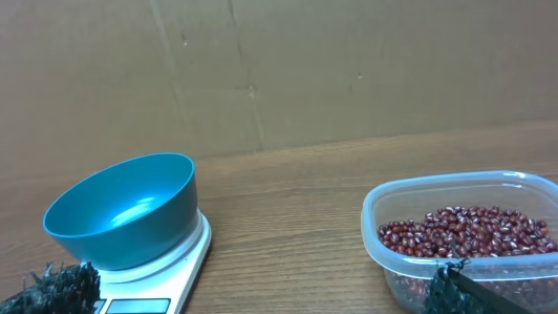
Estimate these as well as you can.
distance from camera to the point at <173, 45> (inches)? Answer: 23.6 in
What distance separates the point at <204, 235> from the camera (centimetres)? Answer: 39.9 cm
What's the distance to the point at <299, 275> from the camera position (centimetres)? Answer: 34.8 cm
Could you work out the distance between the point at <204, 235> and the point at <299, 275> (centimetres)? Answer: 12.4 cm
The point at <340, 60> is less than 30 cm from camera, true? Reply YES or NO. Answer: NO
